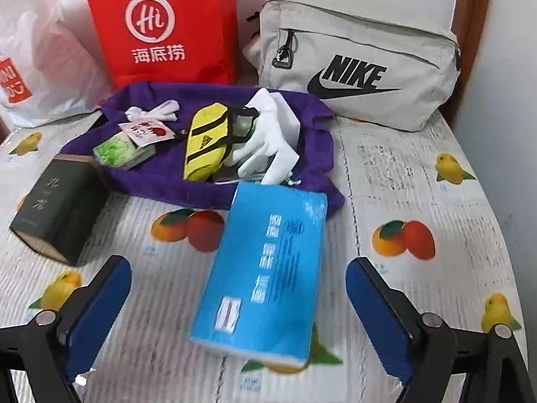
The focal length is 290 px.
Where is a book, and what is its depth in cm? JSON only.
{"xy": [257, 305], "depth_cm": 19.5}
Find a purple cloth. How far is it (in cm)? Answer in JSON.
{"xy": [157, 177], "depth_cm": 31.8}
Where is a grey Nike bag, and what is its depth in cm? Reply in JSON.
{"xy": [378, 65], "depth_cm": 36.2}
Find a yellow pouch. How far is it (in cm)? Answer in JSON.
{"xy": [211, 138], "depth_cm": 35.2}
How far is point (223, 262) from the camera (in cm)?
22.5
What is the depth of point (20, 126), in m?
0.487
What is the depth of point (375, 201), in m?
0.320
